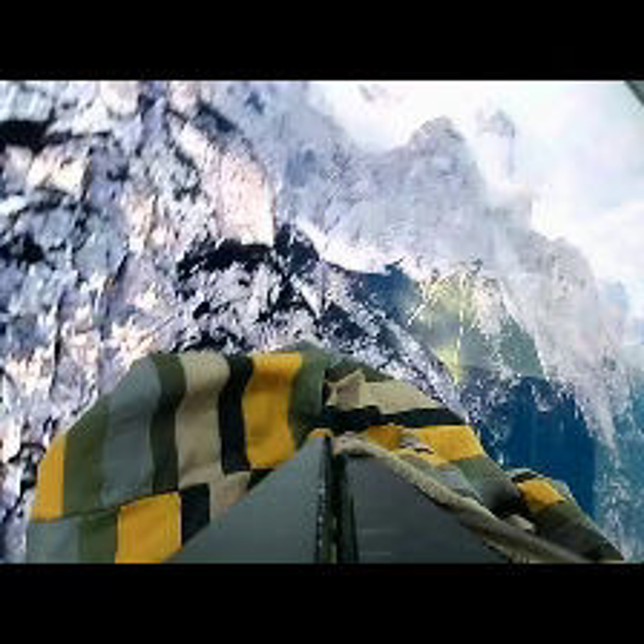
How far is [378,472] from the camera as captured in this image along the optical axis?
0.13 metres

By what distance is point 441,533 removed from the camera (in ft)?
0.35

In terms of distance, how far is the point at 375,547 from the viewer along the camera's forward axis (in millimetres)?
106

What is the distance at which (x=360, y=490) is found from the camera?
0.12m

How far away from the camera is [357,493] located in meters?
0.12

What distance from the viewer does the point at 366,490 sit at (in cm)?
12.2

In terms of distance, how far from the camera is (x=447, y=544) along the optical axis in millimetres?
104
